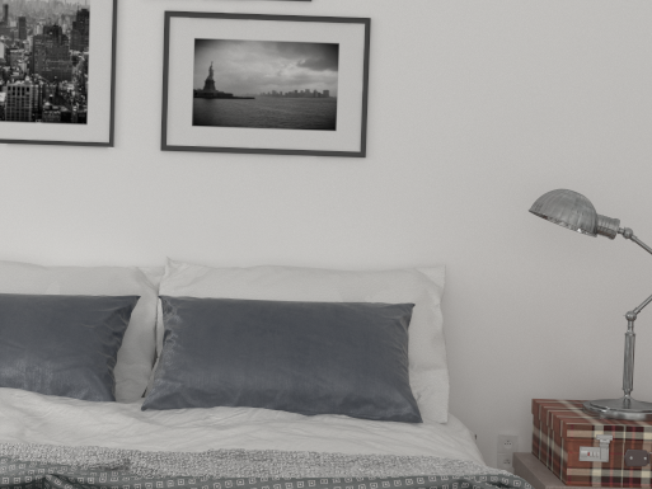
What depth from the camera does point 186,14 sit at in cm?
396

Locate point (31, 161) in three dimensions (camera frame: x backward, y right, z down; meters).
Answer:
(-3.96, -1.04, -0.29)

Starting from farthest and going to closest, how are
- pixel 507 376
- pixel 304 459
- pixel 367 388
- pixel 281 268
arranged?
pixel 507 376 → pixel 281 268 → pixel 367 388 → pixel 304 459

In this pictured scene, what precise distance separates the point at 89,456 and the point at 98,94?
6.06ft

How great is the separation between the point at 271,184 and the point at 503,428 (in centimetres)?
120

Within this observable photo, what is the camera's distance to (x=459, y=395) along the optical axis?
401 centimetres

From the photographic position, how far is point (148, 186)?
13.0 ft

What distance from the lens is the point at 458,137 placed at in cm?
400

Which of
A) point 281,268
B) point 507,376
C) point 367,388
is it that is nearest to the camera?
point 367,388

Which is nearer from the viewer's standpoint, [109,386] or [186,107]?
[109,386]

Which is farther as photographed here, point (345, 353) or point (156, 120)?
point (156, 120)

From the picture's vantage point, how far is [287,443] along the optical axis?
2.74 m

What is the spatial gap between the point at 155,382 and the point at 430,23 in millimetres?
1616

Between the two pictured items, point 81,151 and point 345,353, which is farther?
point 81,151

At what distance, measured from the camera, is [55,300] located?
11.5 ft

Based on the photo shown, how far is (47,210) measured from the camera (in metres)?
3.97

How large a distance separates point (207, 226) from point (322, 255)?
42 cm

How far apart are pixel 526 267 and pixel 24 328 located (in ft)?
5.73

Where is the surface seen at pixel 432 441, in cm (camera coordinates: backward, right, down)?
(-311, 30, 55)

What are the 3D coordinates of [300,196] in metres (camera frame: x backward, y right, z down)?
(-3.99, -0.09, -0.17)

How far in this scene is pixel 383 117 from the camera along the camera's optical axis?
399 centimetres

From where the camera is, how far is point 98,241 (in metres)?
3.97

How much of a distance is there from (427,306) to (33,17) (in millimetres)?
1699
